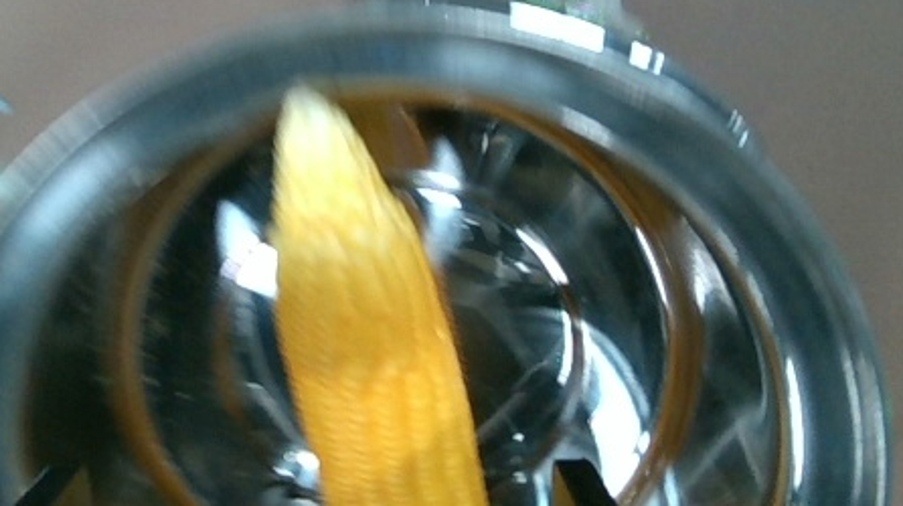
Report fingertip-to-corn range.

3.7 centimeters

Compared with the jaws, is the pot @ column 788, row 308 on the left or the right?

right

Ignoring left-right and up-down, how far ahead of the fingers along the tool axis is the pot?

2.7 centimeters

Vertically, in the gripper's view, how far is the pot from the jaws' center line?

up by 2.7 centimeters

